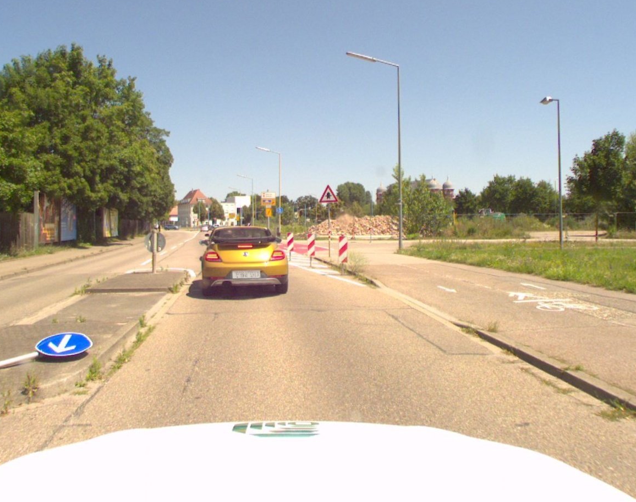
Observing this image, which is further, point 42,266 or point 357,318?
point 42,266

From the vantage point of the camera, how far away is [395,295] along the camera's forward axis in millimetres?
10885

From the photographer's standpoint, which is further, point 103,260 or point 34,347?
point 103,260

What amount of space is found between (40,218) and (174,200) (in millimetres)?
39254

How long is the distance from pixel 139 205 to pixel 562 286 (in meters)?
39.5

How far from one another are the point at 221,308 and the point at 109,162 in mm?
25887

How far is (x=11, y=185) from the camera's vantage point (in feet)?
65.7

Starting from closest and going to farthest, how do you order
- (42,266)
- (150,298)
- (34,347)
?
(34,347), (150,298), (42,266)

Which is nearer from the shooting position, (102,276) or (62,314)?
(62,314)

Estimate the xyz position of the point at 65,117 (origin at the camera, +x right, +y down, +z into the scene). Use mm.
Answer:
(-14016, -7262, 27816)

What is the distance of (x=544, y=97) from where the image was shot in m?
26.8

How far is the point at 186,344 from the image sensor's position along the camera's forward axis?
663 centimetres

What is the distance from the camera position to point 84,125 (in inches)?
1120

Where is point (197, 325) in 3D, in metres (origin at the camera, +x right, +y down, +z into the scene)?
(-1.86, 1.09, 7.93)

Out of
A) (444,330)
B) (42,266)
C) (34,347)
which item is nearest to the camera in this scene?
(34,347)

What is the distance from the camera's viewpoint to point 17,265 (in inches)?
731

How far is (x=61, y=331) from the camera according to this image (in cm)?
694

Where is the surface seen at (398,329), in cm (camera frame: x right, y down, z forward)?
(104, 105, 757)

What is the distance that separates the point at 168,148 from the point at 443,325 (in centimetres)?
6166

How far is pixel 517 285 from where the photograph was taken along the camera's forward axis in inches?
461

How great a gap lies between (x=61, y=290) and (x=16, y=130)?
447 inches

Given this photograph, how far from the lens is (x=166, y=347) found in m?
6.52

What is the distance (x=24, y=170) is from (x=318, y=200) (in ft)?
39.9
